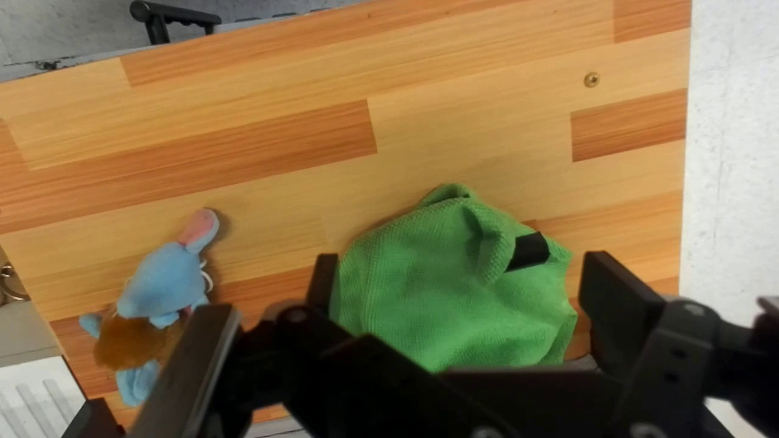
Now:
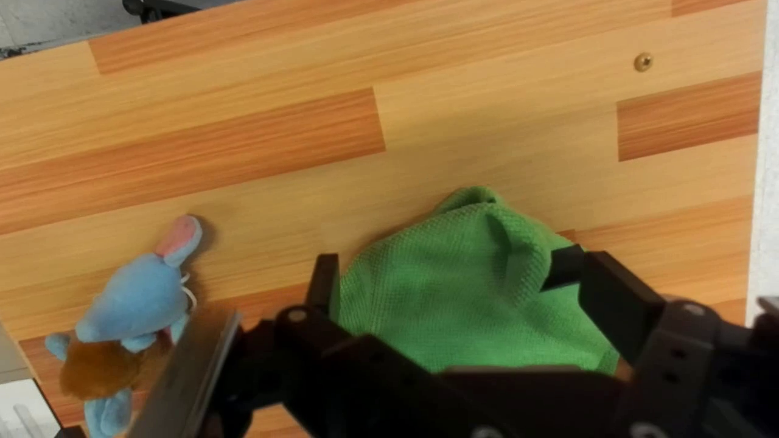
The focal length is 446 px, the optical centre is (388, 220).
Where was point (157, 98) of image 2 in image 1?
[179, 107]
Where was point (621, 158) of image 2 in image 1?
[574, 159]
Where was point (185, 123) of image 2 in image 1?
[205, 129]
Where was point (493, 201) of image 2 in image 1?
[467, 196]
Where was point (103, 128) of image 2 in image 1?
[132, 133]
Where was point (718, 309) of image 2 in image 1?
[657, 286]
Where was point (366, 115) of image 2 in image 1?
[361, 122]
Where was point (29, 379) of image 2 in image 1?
[58, 356]
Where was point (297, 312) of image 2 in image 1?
on the gripper
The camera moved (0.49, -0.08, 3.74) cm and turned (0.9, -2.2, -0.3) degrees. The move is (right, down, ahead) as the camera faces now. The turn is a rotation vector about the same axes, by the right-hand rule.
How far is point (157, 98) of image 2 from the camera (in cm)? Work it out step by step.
Same point in image 1: (179, 107)
Lens distortion: small
Without the rotation = (179, 107) rotated by (-0.9, 2.2, 0.3) degrees = (201, 115)
Disparity in x = 201 - 157 = 44 px
Pixels from centre = 201 - 388 = -187 px
Depth = (focal length * move right - pixels from centre * move ahead) / disparity = (446 * 0.49 - (-187) * 3.74) / 44 = (218.54 - (-699.38)) / 44 = 917.92 / 44 = 20.9 cm
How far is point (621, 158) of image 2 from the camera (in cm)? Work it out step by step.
Same point in image 1: (574, 159)
Lens distortion: small
Without the rotation = (574, 159) rotated by (-0.9, 2.2, 0.3) degrees = (594, 166)
Disparity in x = 594 - 621 = -27 px
Pixels from centre = 594 - 388 = 206 px
Depth = (focal length * move right - pixels from centre * move ahead) / disparity = (446 * 0.49 - 206 * 3.74) / (-27) = (218.54 - 770.44) / (-27) = -551.9 / (-27) = 20.4 cm
